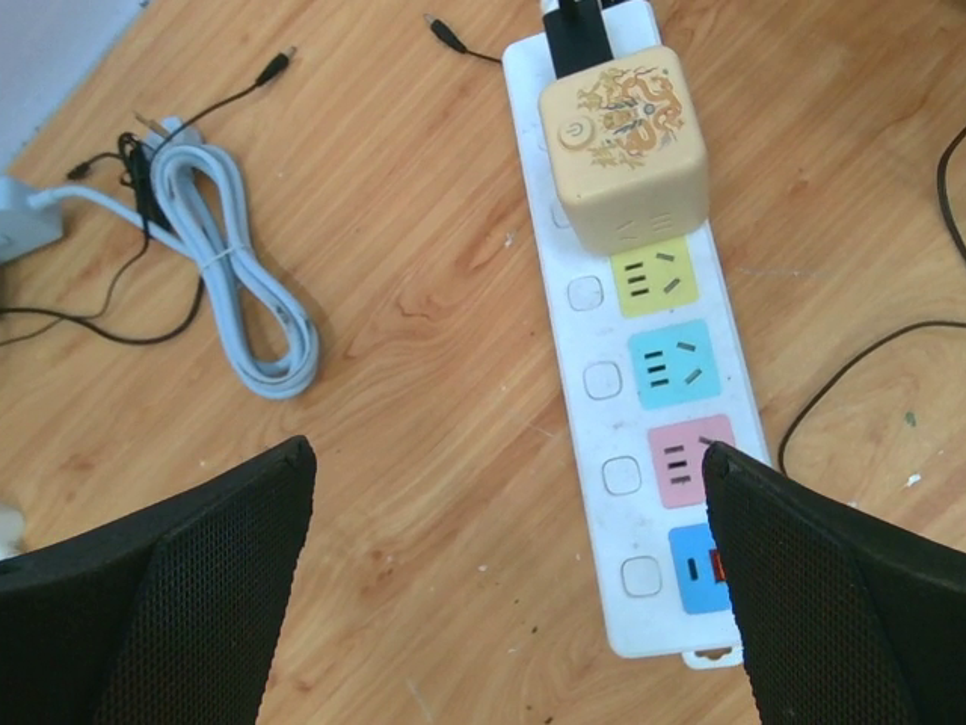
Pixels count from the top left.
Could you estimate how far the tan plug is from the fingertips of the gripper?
0.154 meters
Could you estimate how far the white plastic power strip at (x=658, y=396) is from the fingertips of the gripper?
0.145 meters
